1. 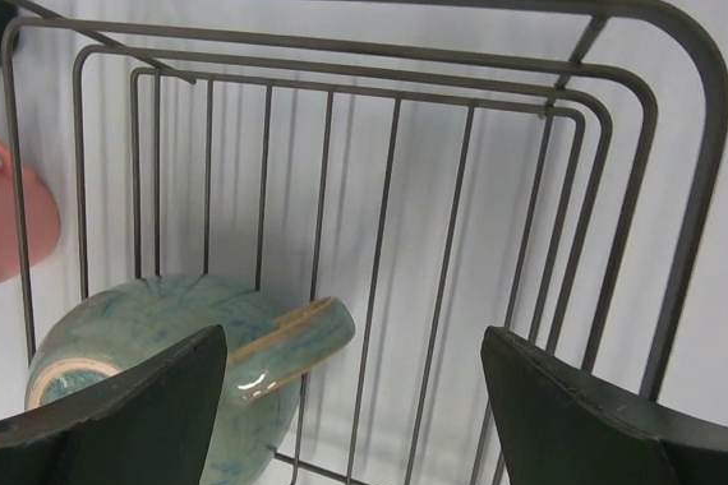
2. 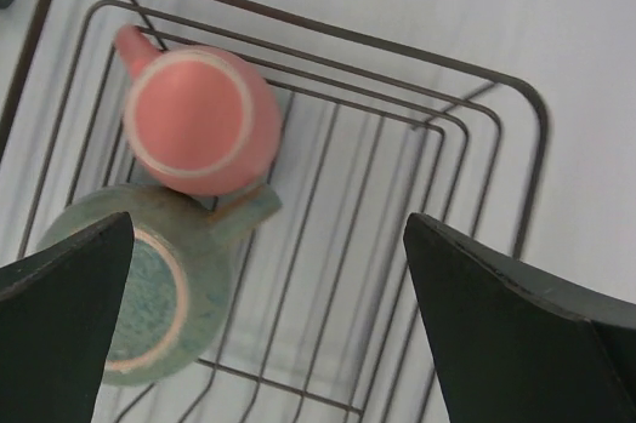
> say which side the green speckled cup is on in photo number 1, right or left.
left
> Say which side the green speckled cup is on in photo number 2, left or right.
left
